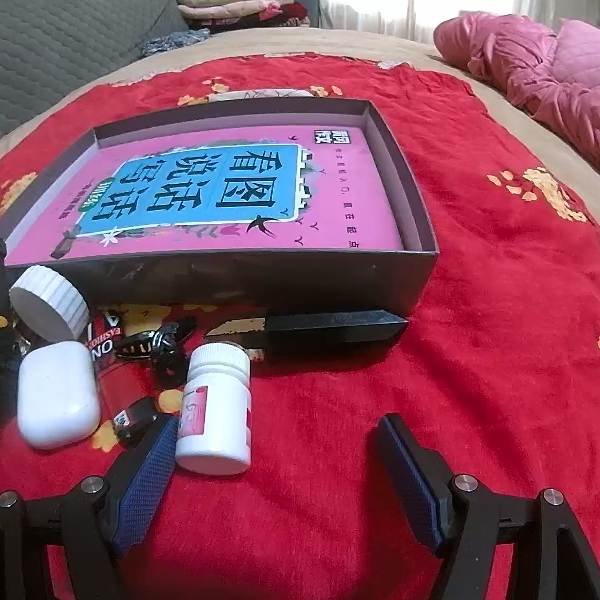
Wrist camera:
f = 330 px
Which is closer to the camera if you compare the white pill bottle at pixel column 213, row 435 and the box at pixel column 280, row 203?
The white pill bottle.

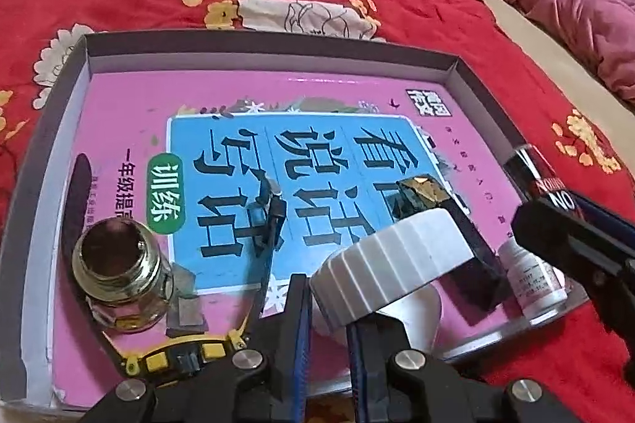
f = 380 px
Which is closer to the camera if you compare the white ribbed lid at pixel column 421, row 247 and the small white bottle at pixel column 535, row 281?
The white ribbed lid.

